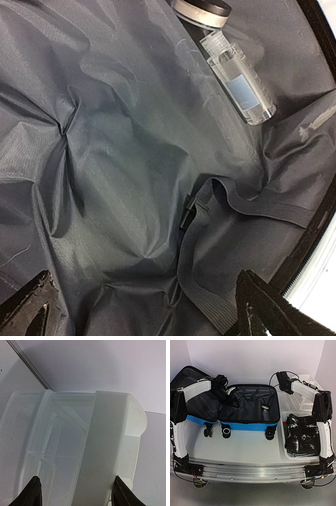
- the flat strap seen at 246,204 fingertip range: 0.177 meters
